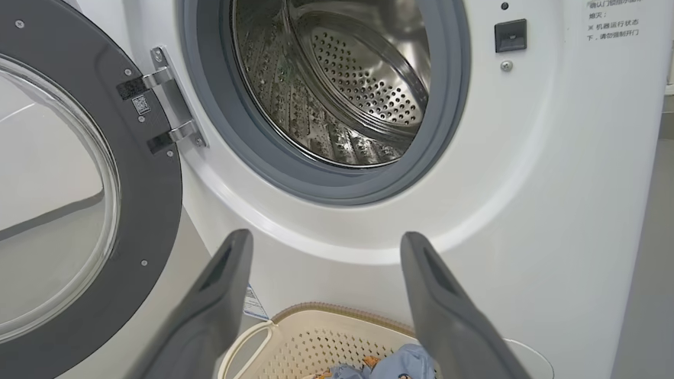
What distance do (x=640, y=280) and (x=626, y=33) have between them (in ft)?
1.765

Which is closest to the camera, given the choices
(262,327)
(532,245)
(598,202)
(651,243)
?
(598,202)

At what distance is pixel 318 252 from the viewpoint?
508 mm

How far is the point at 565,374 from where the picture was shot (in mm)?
430

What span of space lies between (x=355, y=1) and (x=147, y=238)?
49.5 cm

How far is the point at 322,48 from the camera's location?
70.0 centimetres

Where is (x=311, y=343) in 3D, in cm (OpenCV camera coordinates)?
(-4.1, 23.2, 56.8)

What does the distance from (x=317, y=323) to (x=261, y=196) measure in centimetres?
20.6

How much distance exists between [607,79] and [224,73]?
39.5 centimetres

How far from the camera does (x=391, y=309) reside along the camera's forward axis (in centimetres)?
49.9

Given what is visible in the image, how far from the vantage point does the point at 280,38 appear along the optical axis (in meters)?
0.680

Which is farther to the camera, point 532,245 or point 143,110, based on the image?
point 143,110

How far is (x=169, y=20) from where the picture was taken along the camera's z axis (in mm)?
414

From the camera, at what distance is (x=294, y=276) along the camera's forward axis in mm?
565

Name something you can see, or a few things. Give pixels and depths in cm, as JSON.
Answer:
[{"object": "shiny perforated steel drum", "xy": [345, 59], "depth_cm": 69.6}, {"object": "metal hinge", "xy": [179, 101], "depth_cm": 47.2}]

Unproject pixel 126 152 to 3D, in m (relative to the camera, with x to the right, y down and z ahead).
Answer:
(-0.260, -0.046, 0.444)

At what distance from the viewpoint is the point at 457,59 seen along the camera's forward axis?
0.304 m

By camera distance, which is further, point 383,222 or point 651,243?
point 651,243
